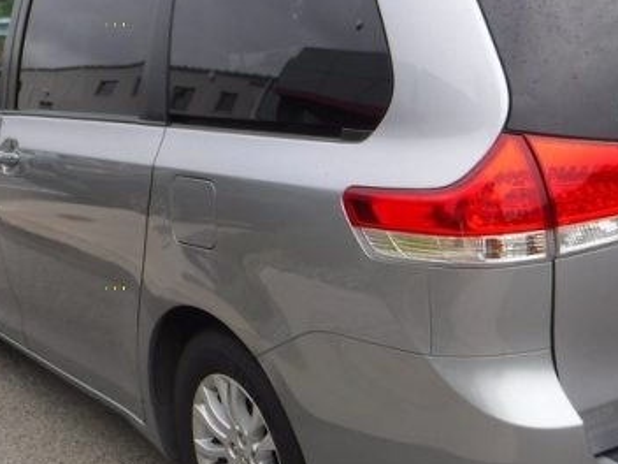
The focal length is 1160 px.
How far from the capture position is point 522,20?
2461mm

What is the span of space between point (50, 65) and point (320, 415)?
187cm

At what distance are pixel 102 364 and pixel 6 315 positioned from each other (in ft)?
2.99

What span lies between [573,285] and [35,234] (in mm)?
2234

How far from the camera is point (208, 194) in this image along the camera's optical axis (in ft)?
9.98

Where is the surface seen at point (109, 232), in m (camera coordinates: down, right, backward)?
(0.00, -0.58, -3.54)

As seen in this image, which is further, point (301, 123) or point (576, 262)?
point (301, 123)

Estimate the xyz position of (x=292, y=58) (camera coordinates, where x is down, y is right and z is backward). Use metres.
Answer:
(-0.43, -0.04, -2.92)

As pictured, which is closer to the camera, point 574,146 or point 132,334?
point 574,146

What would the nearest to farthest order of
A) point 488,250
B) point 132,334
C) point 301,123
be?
point 488,250
point 301,123
point 132,334

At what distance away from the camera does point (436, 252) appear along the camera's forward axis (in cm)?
240

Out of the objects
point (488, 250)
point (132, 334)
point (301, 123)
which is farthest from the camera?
point (132, 334)

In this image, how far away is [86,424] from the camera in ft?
15.0

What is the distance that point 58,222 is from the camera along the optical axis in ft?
12.7

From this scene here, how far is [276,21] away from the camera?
9.83 ft

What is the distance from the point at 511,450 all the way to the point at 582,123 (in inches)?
27.3

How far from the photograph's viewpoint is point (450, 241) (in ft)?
7.82

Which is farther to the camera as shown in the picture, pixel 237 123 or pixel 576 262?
pixel 237 123

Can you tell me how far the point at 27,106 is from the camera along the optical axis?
419cm

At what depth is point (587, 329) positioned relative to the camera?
7.88 feet

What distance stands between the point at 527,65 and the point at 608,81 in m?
0.18

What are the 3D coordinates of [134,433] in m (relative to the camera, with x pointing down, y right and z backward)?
(0.74, -0.63, -4.42)

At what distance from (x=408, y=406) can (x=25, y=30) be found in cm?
241
